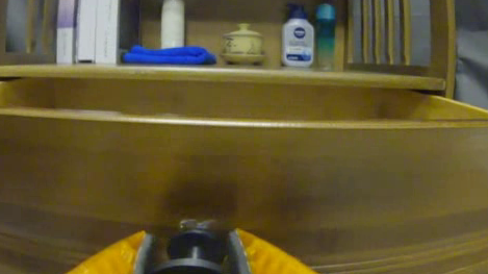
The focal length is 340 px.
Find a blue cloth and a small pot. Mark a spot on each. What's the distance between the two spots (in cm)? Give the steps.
Blue cloth: pixel (175, 56), depth ≈ 52.8 cm
Small pot: pixel (240, 41), depth ≈ 58.7 cm
Gap across the image ≈ 12.0 cm
Depth gap = 58.7 - 52.8 = 5.9 cm
Straight-line distance = √(gap across the image² + depth gap²) = √(12.0² + 5.9²) = 13.4 cm
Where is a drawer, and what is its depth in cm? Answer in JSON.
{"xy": [392, 181], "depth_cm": 13.5}
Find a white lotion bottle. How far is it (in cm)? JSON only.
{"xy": [171, 15], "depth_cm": 62.7}
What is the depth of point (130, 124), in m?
0.136
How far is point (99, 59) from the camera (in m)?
0.523
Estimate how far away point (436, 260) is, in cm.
14.1
